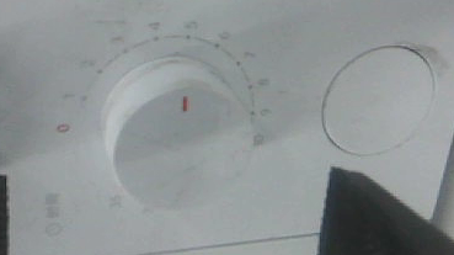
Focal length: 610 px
Q1. L/R offset to the round button at <179, 133> from the tips, in mm?
A1. Right: 4 mm

Q2. How far should the end effector advance along its axis to be level with the round button at <179, 133>, in mm?
A2. 32 mm

